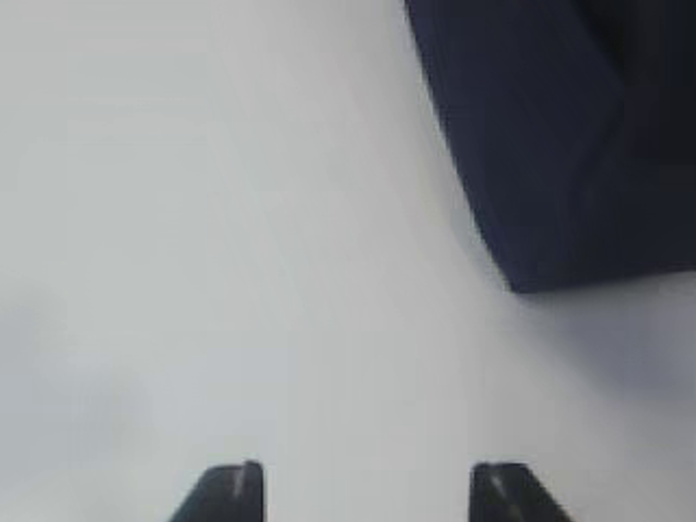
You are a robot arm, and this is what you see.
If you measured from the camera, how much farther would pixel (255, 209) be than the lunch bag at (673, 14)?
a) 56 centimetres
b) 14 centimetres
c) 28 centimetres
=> b) 14 centimetres
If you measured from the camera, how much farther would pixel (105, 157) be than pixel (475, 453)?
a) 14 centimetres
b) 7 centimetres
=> b) 7 centimetres
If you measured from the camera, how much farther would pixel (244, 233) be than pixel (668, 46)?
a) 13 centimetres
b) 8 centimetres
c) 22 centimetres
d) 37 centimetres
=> a) 13 centimetres
